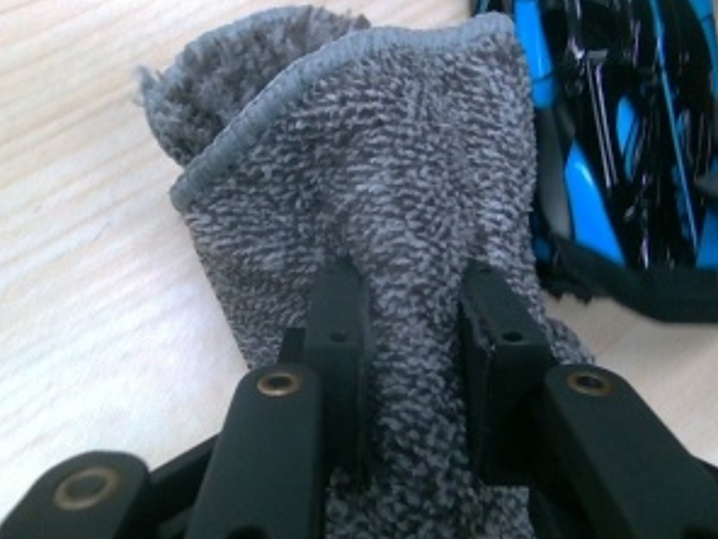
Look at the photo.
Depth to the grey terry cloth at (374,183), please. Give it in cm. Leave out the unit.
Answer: 8.6
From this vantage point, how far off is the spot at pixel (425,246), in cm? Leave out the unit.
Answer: 8.6
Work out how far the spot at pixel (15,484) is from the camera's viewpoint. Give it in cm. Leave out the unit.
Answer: 11.5
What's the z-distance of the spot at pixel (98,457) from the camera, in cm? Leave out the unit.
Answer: 6.0
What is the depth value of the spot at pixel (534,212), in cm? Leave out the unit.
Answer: 11.8
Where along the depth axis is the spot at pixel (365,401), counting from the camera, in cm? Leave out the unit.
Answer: 7.6
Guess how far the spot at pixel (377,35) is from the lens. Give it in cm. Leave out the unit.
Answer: 8.8
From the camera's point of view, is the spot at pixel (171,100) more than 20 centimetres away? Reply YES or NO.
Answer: NO
